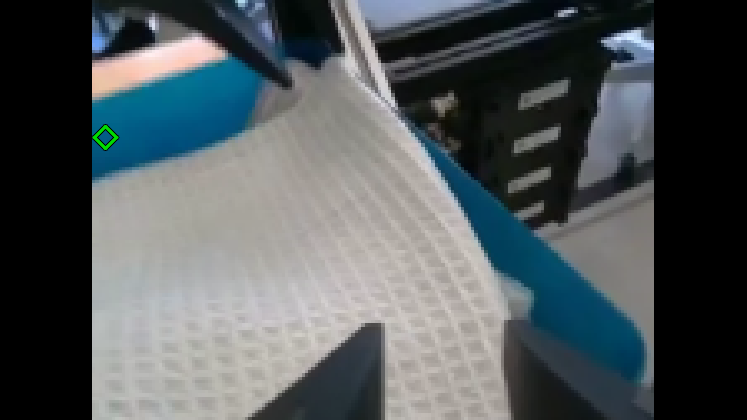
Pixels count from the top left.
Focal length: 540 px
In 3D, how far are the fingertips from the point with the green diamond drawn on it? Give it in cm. 24.2 cm.
